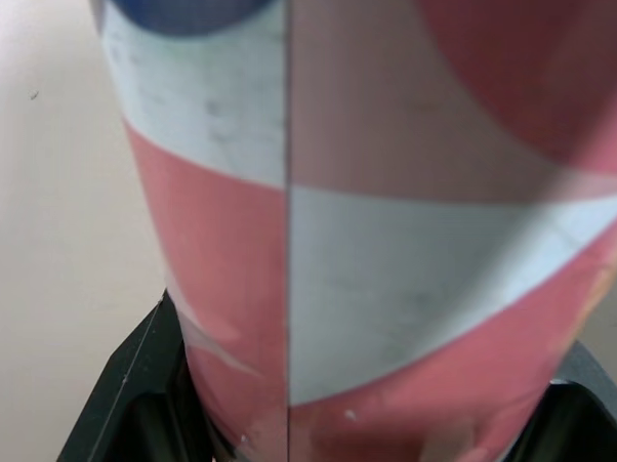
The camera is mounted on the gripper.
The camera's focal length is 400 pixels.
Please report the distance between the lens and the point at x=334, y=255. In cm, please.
4.9
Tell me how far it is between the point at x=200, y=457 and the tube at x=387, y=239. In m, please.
0.051
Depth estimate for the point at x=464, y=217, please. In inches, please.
1.8
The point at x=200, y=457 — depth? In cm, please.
6.8
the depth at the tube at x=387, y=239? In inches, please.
1.9
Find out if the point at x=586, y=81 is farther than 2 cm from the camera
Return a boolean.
True
